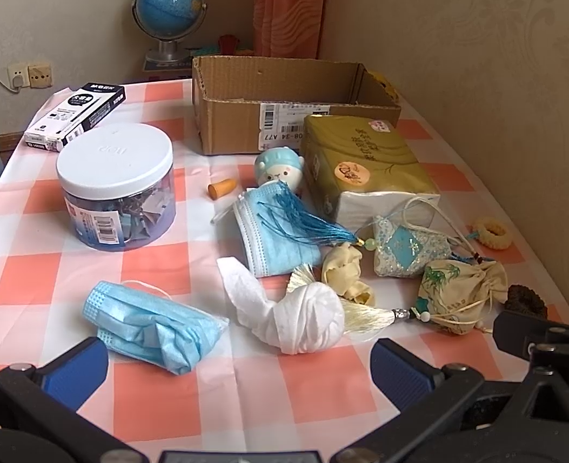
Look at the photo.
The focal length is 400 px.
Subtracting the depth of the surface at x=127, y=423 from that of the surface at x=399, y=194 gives 11.0 centimetres.
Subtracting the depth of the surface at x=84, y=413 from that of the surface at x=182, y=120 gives 27.4 centimetres.
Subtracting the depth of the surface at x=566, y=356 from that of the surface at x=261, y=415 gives 12.0 centimetres.
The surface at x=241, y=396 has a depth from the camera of 23.7 centimetres.
